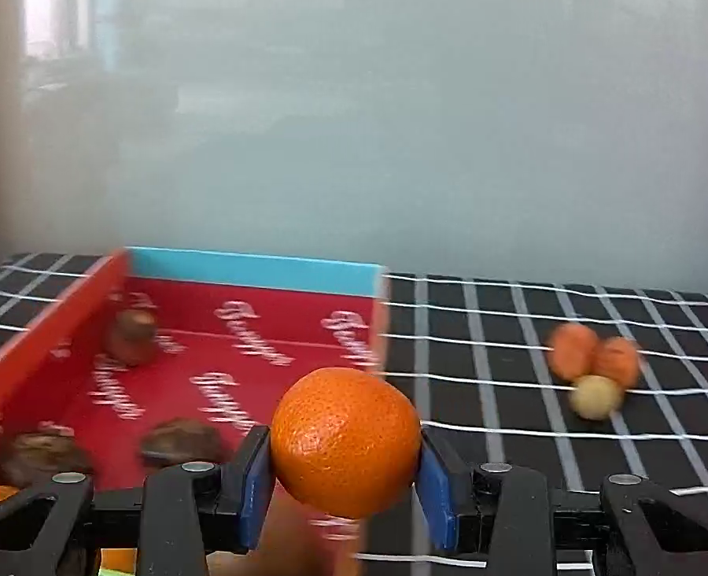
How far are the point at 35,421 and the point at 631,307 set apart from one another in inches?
17.12

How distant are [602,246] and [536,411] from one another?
0.24 metres

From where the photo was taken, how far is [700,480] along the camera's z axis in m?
0.26

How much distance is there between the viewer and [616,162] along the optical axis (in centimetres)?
47.5

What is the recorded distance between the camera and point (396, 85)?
46.8 centimetres

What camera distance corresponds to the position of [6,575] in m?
0.06

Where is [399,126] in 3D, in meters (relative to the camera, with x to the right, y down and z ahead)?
(0.038, -0.136, 0.482)

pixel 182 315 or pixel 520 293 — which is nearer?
pixel 182 315

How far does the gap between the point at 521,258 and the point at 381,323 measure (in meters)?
0.27

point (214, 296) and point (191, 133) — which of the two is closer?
point (214, 296)

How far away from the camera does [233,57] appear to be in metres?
0.47

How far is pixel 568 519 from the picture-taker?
90 millimetres

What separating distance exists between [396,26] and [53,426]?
0.39m

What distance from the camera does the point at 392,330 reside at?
402 mm

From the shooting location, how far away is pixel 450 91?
1.530 ft

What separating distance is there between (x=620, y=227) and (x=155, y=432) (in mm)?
431

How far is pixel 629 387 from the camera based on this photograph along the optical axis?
0.33 meters

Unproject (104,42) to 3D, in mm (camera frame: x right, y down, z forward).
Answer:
(-225, -224, 467)

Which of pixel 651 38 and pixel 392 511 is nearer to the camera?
pixel 392 511

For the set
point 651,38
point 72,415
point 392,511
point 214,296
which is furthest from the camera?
point 651,38

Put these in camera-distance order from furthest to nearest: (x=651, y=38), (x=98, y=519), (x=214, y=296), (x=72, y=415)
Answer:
(x=651, y=38) → (x=214, y=296) → (x=72, y=415) → (x=98, y=519)

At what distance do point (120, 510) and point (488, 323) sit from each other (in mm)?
356

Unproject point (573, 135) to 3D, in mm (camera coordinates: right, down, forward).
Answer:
(188, -131, 470)
